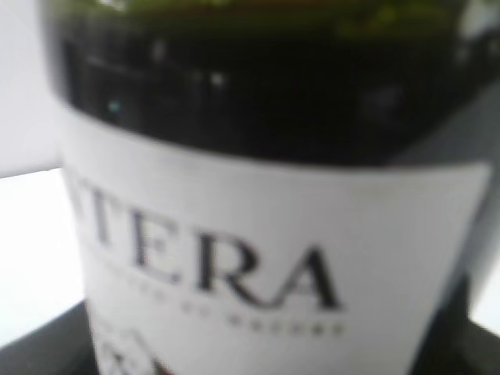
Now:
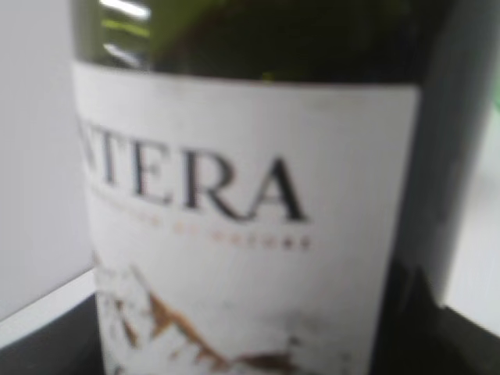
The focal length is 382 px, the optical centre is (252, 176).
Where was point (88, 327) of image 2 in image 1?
on the gripper
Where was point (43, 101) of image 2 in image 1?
out of view
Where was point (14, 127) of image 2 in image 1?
out of view
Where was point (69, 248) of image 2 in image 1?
out of view
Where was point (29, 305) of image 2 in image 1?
out of view
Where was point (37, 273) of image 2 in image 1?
out of view
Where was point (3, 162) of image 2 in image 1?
out of view
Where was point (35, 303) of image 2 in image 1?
out of view
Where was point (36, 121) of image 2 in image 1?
out of view
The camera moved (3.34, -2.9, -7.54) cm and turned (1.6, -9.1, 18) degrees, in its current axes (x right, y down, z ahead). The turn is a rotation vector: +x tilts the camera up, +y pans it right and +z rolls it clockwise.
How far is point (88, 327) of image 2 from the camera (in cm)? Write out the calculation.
Same point in image 1: it moves with the camera, so can't triangulate
Depth ≈ 7.6 cm
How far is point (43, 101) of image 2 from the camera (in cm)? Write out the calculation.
Same point in image 1: out of view, so can't triangulate
Depth ≈ 32.4 cm
